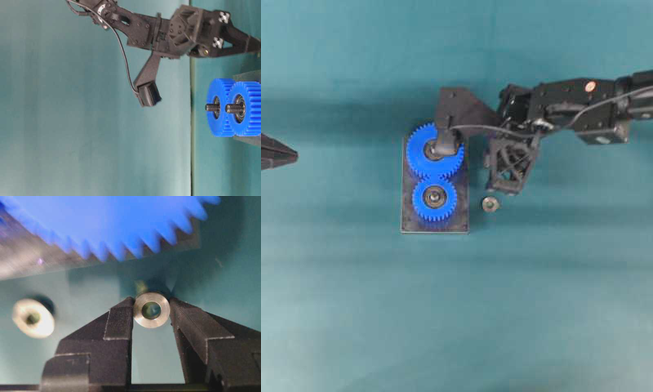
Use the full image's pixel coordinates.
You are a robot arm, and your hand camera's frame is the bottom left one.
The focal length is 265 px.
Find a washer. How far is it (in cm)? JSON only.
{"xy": [151, 309], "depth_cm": 16.8}
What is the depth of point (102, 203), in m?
0.09
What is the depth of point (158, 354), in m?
0.19
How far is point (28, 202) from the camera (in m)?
0.09
